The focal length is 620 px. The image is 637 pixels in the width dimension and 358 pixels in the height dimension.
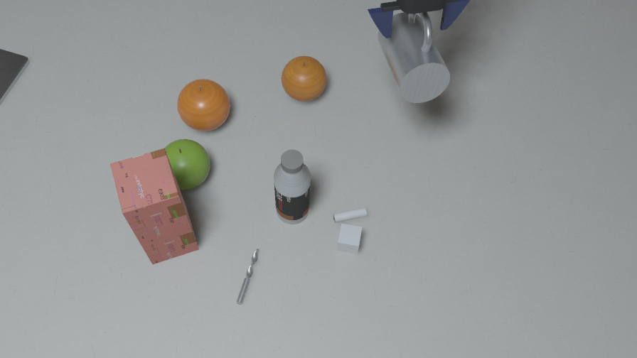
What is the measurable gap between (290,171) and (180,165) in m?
0.189

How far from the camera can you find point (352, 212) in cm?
93.3

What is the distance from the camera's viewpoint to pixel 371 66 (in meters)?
1.085

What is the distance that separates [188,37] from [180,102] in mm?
198

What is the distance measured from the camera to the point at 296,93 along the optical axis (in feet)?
3.287

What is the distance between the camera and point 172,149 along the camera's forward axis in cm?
91.2

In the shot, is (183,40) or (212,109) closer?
(212,109)

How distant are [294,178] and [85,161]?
37.0cm

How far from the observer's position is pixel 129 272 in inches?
35.13

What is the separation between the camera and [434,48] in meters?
0.801

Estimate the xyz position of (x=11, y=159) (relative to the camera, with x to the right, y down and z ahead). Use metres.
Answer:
(-0.487, -0.031, 0.974)

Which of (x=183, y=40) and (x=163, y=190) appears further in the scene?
(x=183, y=40)

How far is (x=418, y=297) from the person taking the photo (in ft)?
2.914

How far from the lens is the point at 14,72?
104.1 centimetres

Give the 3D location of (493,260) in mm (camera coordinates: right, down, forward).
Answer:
(261, 122, 919)

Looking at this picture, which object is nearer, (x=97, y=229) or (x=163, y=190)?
(x=163, y=190)

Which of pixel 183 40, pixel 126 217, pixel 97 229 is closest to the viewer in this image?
pixel 126 217

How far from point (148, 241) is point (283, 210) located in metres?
0.195

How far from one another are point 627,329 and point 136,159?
0.718m

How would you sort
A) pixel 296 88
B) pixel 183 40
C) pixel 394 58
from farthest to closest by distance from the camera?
pixel 183 40 > pixel 296 88 > pixel 394 58

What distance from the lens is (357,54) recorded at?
1.097 metres

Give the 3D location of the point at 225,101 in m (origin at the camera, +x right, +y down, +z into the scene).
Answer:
(-0.147, -0.123, 0.970)

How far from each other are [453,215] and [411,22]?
0.308 meters
